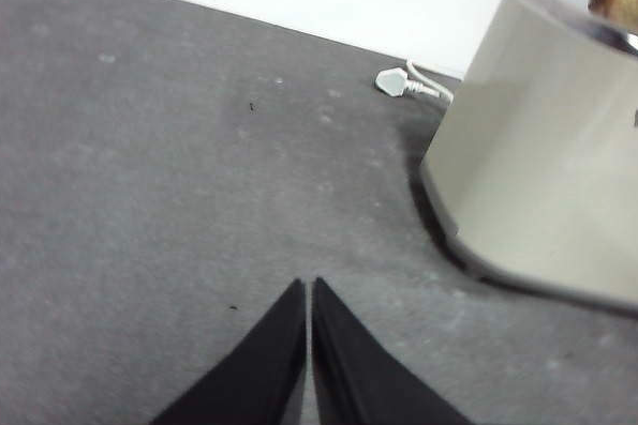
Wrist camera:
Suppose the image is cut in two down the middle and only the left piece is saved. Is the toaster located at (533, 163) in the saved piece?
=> no
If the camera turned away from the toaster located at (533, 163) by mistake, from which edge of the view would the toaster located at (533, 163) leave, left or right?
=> right
